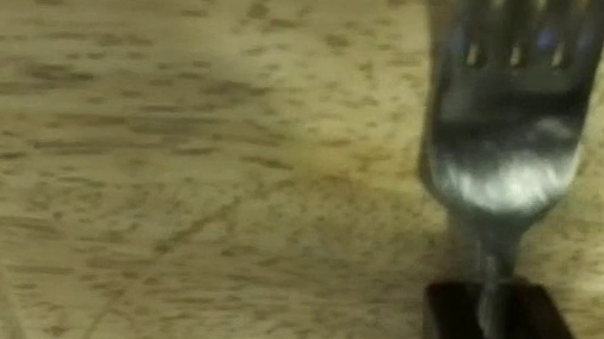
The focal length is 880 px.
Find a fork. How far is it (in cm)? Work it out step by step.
Position in the image: (521, 49)
Edges: (441, 40), (592, 87)
Apparent span = sqrt((592 - 441)^2 + (87 - 40)^2) = 158 px
True span ≈ 2.5 cm
Depth = focal length * true span / apparent span = 880 * 2.5 / 158 = 13.9 cm
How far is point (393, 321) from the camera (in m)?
0.176
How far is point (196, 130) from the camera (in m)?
0.147
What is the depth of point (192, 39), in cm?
13.6
